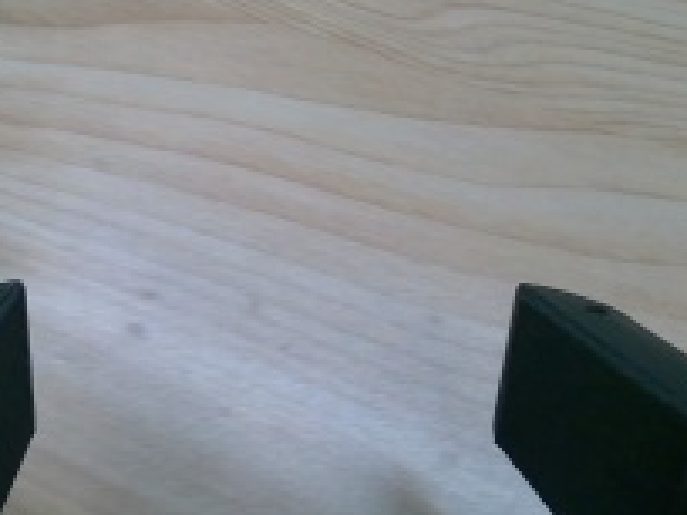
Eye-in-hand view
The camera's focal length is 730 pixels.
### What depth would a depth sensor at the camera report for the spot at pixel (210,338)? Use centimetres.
13.2 centimetres

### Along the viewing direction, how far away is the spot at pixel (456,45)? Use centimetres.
18.2 centimetres

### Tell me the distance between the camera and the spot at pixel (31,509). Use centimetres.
11.1 centimetres

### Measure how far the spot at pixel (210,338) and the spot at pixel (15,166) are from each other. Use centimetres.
5.8 centimetres

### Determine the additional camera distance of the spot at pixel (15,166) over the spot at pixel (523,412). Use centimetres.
5.4 centimetres

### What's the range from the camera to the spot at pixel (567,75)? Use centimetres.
18.2 centimetres

